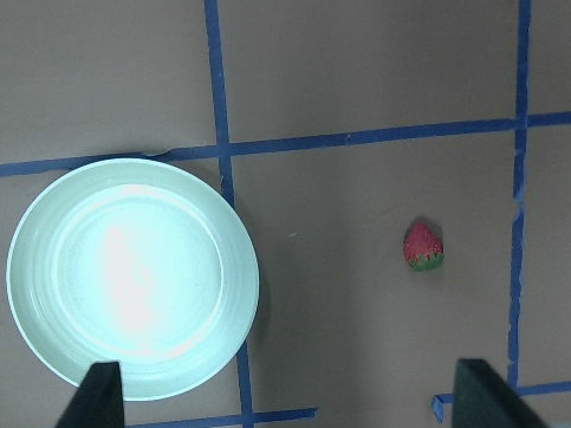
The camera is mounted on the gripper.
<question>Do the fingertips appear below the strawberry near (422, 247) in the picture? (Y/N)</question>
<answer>Y</answer>
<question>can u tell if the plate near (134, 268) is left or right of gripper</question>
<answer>Left</answer>
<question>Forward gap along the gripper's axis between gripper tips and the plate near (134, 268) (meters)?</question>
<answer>0.290 meters</answer>
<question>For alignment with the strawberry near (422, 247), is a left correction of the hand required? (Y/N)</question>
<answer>N</answer>
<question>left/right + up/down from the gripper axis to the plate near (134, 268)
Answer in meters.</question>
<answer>Left 0.111 meters / down 0.045 meters</answer>
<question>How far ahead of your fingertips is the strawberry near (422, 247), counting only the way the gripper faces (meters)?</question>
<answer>0.286 meters</answer>
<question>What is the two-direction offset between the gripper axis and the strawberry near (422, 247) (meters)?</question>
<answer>Right 0.122 meters / down 0.025 meters</answer>
